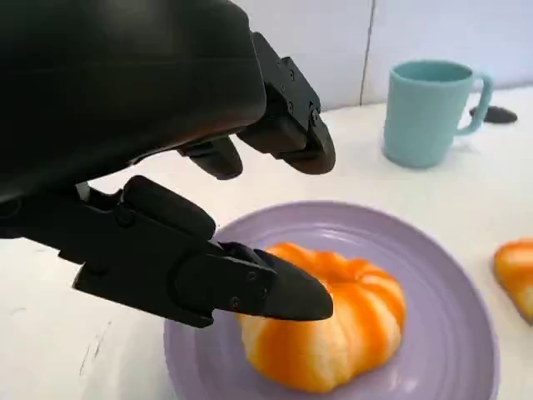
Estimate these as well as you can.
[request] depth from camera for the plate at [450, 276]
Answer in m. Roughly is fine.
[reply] That's 0.23 m.
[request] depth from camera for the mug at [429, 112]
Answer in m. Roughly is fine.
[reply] That's 0.31 m.
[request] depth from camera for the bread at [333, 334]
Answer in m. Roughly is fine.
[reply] That's 0.17 m.
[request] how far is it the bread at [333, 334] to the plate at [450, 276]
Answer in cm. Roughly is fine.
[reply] Roughly 11 cm.
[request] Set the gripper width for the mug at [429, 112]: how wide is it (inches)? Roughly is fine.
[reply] That'd be about 4 in.
